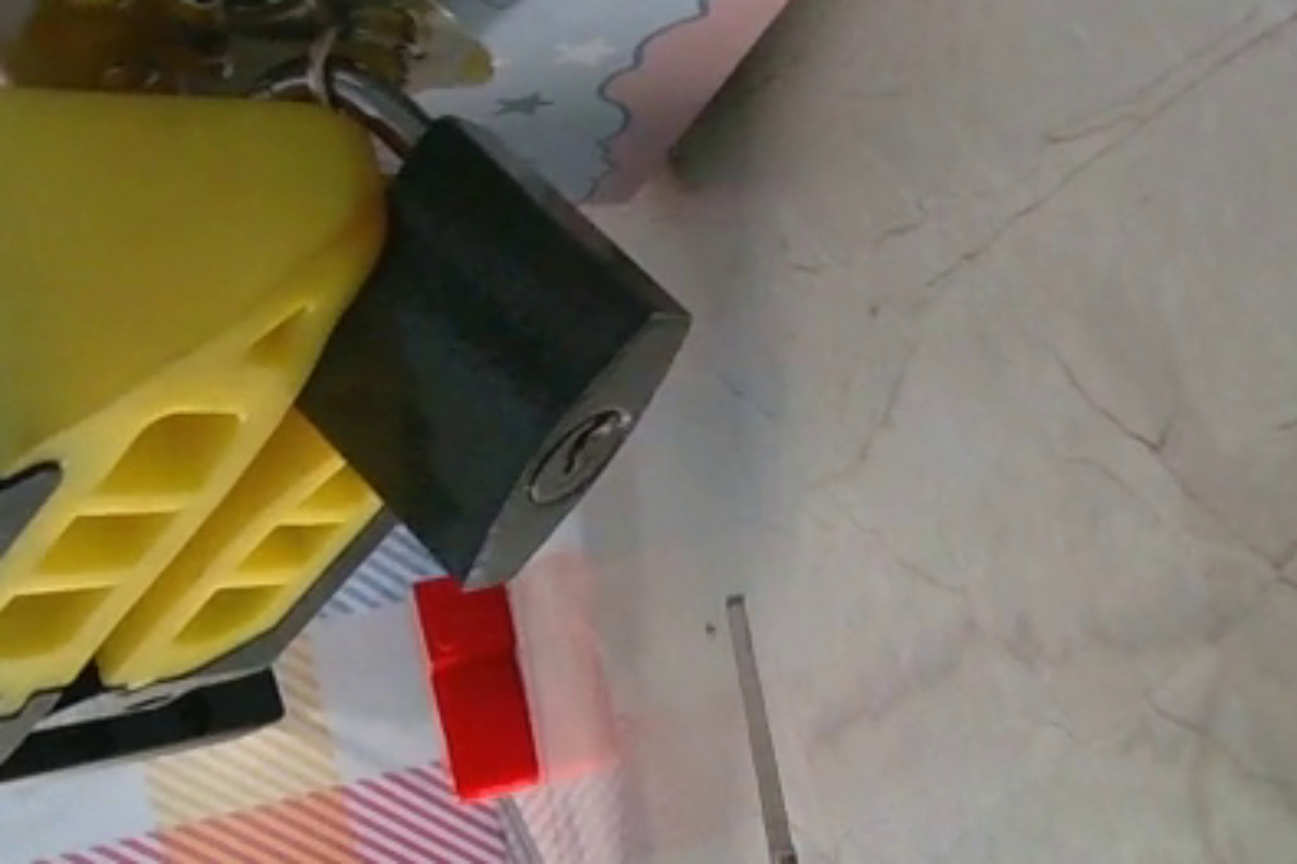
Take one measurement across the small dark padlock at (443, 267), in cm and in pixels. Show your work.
True span ~ 3.1 cm
Edge pixels: (309, 417), (531, 171)
Span in the image = sqrt((531 - 309)**2 + (417 - 171)**2) = 331 px
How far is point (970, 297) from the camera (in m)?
0.123
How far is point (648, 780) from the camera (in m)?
0.307
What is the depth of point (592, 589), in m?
0.323
